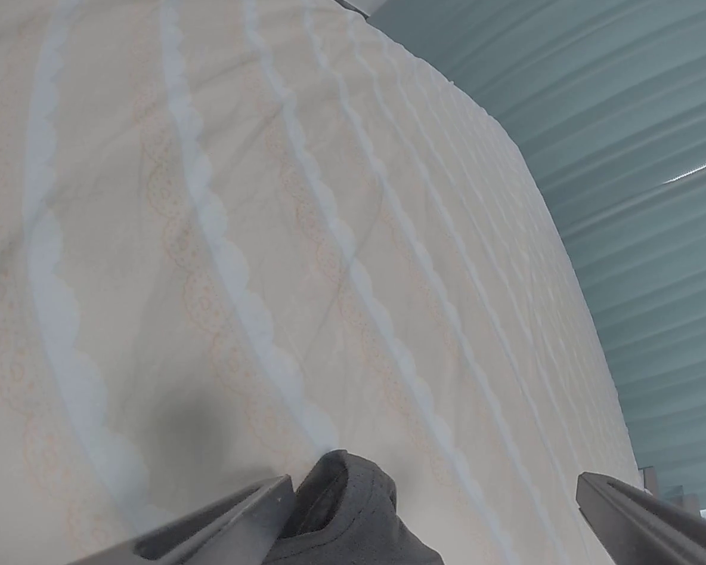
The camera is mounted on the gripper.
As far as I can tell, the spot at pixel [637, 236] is 35 inches from the camera.
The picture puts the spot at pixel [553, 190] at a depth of 44 inches.
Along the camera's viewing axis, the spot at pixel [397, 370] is 7 inches out.
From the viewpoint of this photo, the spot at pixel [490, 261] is 14 inches away.
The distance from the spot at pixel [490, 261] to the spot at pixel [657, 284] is 45 inches.
